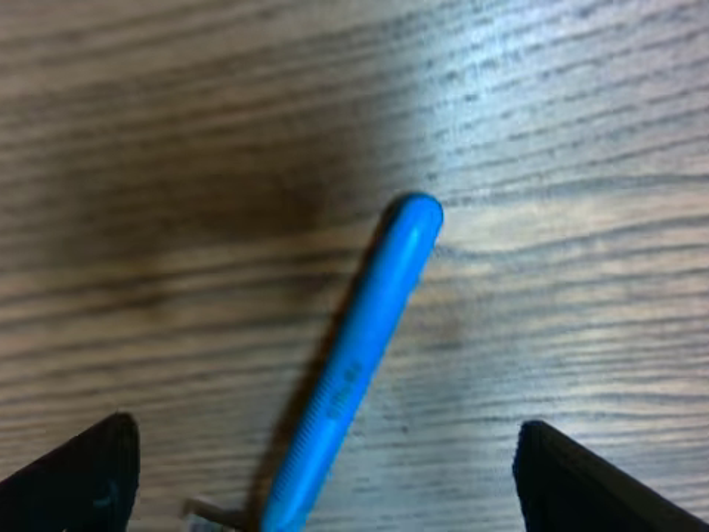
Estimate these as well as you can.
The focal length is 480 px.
1. Which is farther out, the spot at pixel (x=446, y=485) or the spot at pixel (x=387, y=256)?
The spot at pixel (x=446, y=485).
2. Please give distance of the spot at pixel (x=446, y=485) from the blue plastic handle at (x=365, y=325). In inches, please.
About 2.2 inches.
3. Who's closer to the camera, the spot at pixel (x=544, y=48) or the spot at pixel (x=708, y=470)?
The spot at pixel (x=544, y=48).
4. Guess how far the spot at pixel (x=189, y=89) is from the lens. In inches, please.
About 4.2 inches.
5. Please report the distance between the lens and the blue plastic handle at (x=365, y=325). In inches, please.
About 4.4 inches.
6. Quick one: depth of the spot at pixel (x=686, y=120)? In inches, please.
About 4.3 inches.
7. From where this photo was taken, how far away is the spot at pixel (x=136, y=104)? In inches, please.
About 4.2 inches.
